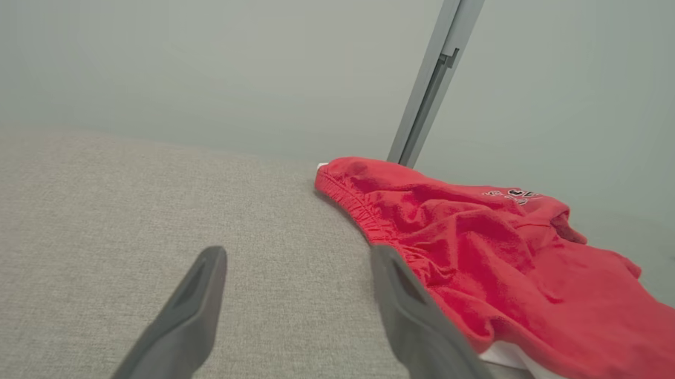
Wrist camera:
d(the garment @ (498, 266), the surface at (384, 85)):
51 cm
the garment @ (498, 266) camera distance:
25 cm
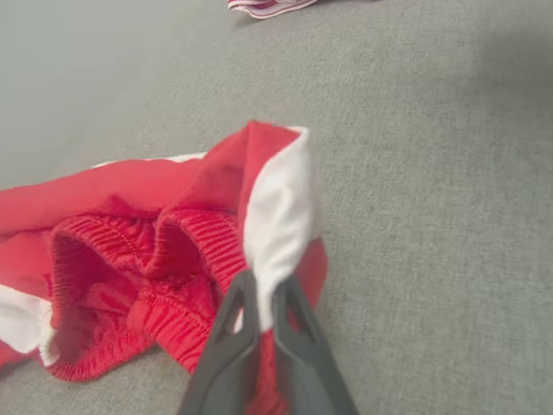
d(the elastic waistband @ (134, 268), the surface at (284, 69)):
21 cm
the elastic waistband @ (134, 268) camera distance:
15 cm
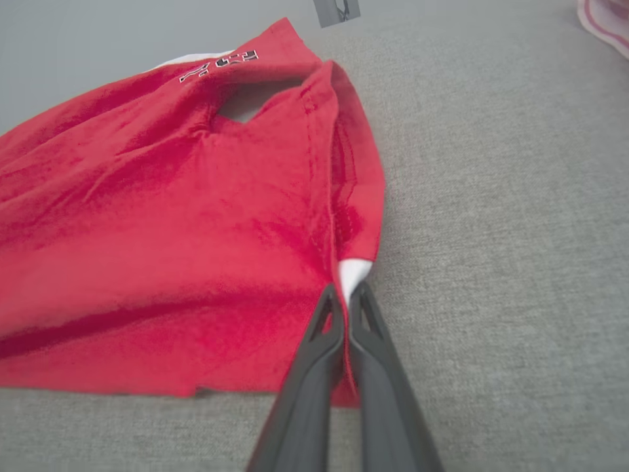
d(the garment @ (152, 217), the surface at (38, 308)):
6 cm
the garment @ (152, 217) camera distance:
17 cm
